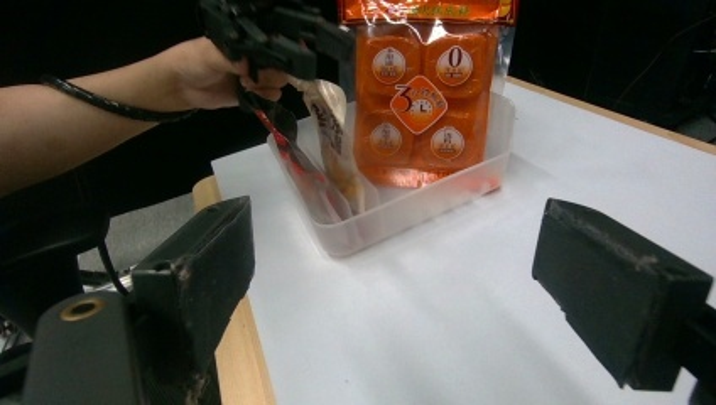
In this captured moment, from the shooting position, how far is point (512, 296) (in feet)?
0.973

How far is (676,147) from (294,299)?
0.448 m

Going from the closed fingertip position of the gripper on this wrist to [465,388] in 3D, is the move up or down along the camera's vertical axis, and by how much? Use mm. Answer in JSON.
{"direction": "down", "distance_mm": 120}

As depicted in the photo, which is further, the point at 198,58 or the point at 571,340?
the point at 198,58

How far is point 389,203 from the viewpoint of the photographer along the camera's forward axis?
13.23 inches

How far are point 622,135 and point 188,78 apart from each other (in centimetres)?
50.2

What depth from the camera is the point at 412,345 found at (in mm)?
278

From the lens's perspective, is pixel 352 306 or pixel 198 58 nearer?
pixel 352 306

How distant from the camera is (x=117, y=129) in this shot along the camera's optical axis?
1.271ft

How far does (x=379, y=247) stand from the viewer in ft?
1.199

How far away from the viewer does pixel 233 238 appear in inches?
3.20

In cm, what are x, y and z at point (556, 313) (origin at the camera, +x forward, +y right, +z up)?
(27.8, 15.2, -8.5)

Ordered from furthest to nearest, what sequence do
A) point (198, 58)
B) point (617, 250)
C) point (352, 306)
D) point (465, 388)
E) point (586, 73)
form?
point (586, 73) → point (198, 58) → point (352, 306) → point (465, 388) → point (617, 250)

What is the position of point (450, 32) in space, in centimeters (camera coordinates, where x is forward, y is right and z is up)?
(36.8, 9.3, 17.0)

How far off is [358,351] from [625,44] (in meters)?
1.523

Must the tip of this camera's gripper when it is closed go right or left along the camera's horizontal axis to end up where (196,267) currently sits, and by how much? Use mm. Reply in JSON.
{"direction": "left", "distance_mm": 38}

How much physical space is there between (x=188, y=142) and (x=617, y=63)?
5.352ft

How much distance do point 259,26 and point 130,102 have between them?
16.3cm

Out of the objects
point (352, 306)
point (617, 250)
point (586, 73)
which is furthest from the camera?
point (586, 73)

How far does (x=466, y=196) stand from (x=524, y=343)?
0.162m

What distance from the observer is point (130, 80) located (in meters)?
0.371

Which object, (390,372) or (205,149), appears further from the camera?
(205,149)

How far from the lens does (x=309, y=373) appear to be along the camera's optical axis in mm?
273

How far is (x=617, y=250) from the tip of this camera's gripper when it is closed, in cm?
6.1

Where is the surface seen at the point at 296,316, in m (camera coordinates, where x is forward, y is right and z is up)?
(0.316, -0.052, -0.099)

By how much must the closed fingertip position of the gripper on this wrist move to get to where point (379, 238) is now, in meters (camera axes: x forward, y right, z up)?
(0.251, 0.013, -0.030)

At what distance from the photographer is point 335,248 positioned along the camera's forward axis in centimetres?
35.2
